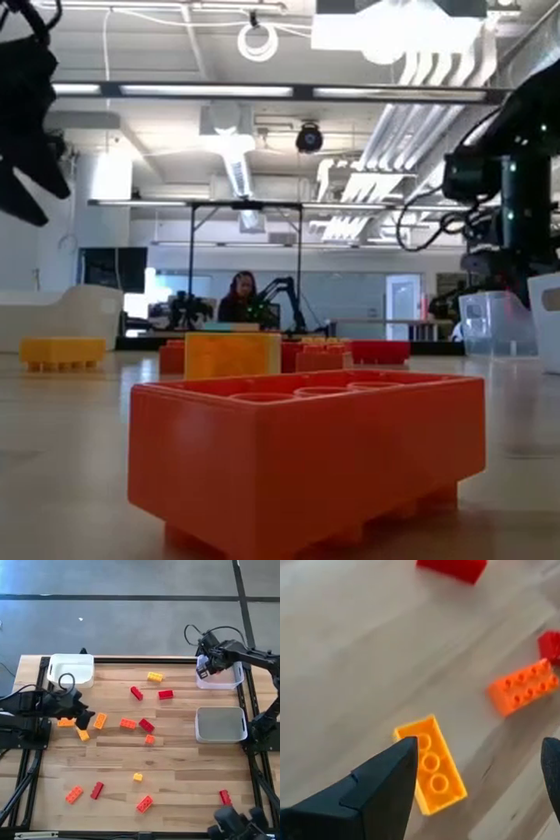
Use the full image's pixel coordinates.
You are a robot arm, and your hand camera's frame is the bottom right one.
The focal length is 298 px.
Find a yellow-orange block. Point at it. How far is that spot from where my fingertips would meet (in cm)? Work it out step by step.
Where the fingertips would meet: pixel (485, 752), depth ≈ 11.0 cm
Yellow-orange block: pixel (429, 763), depth ≈ 21.9 cm
Forward = object depth − fingertip depth = 21.9 − 11.0 = 10.9 cm
Right of the fingertips ≈ -3.1 cm
Down from the fingertips ≈ 2.7 cm
Straight-line distance = √(forward² + right² + down²) = √(10.9² + (-3.1)² + 2.7²) = 11.6 cm
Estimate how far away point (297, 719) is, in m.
0.21
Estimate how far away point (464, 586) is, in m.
0.30
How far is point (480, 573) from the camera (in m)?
0.29
